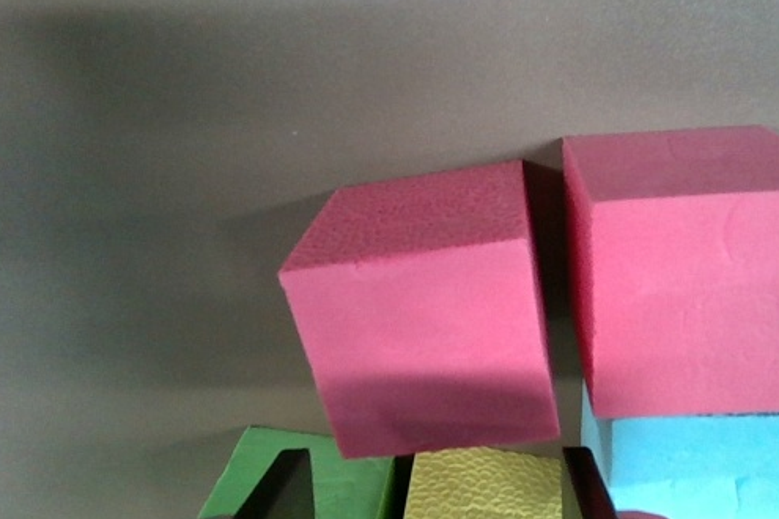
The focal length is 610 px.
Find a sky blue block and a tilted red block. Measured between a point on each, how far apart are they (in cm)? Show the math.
Sky blue block: at (710, 472), depth ≈ 16.4 cm
Tilted red block: at (419, 324), depth ≈ 14.2 cm
Gap across the image ≈ 8.8 cm
Depth gap = 16.4 − 14.2 = 2.2 cm
Distance = √(gap across the image² + depth gap²) = √(8.8² + 2.2²) = 9.1 cm
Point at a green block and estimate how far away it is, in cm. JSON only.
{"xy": [345, 516], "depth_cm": 20.8}
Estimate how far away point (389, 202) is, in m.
0.175
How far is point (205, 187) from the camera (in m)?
0.199
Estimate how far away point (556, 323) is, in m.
0.214
